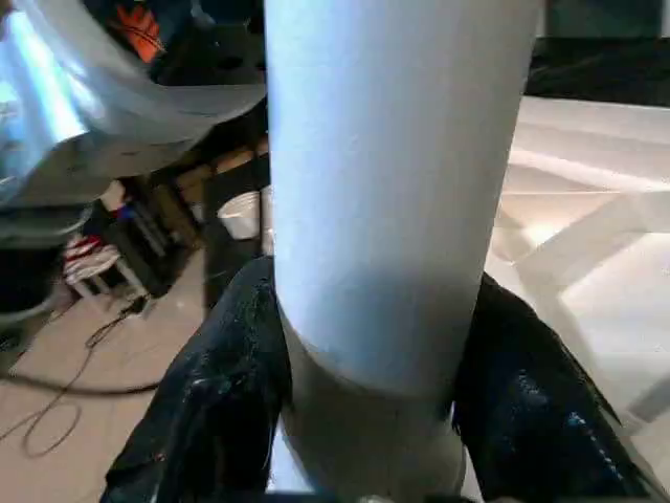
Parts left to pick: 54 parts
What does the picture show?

A gripper with dark fingers holds a smooth, pale cylindrical object, with white panels to the right and a cluttered room with a tiled floor to the left.

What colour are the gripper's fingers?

Black

Depth reading at pixel (x=360, y=308)?

67 mm

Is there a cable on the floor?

Yes, there is.

Could you check if pixel (x=384, y=446) is closer to the camera than 40 mm?

no

Quick one: depth of the spot at pixel (x=393, y=189)?

59 mm

depth of pixel (x=235, y=332)

74 mm

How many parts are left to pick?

54 parts

